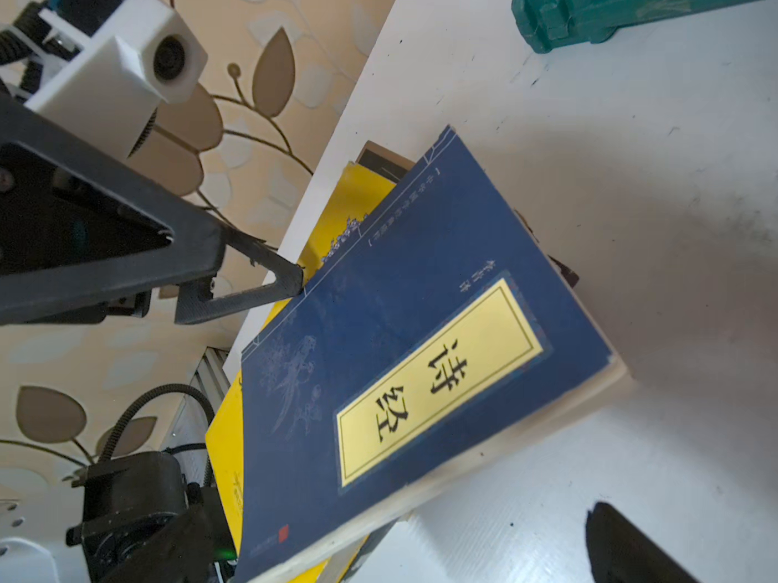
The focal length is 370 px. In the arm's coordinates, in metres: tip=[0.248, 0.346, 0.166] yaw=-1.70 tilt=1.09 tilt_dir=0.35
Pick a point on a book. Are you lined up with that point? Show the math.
Book: pixel (434, 354)
Spot straight below the gripper: (584, 518)
Error right in the picture ≈ 0.001 m
Error up in the picture ≈ 0.049 m
Picture right, in the arm's axes = (cos(yaw), sin(yaw)) = (cos(-1.70), sin(-1.70)) = (-0.129, -0.992)
Picture up, in the arm's axes = (-sin(yaw), cos(yaw)) = (0.992, -0.129)
Move = error right × picture right + error up × picture up = 0.001 × (-0.129, -0.992) + 0.049 × (0.992, -0.129) = (0.048, -0.007) m
Goal = tip + move = (0.248, 0.346) + (0.048, -0.007) = (0.296, 0.339) m
Distance to move = √(0.048² + (-0.007)²) = 0.049 m
Lined up (within 0.02 m)? 0.049 ≥ 0.02, so no
